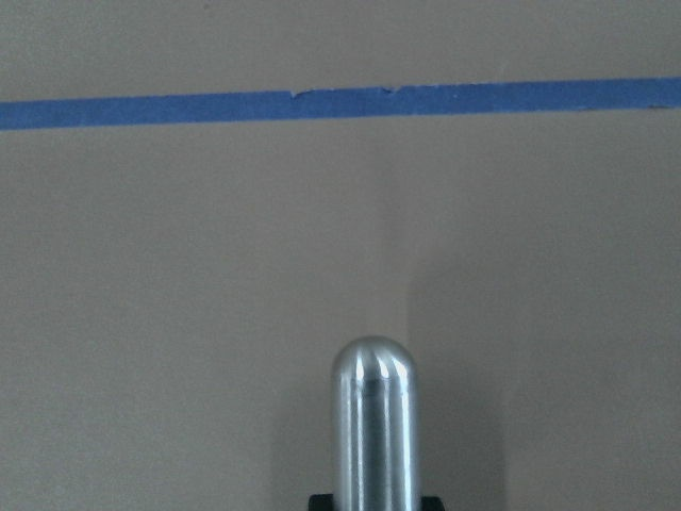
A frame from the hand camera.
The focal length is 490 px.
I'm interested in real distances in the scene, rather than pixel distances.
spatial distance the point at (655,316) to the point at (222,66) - 17.1 cm
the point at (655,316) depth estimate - 16.7 cm
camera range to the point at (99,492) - 18.7 cm
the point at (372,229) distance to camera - 17.1 cm
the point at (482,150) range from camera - 16.7 cm
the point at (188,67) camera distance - 17.2 cm
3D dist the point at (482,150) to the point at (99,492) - 18.9 cm
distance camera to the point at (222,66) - 17.1 cm
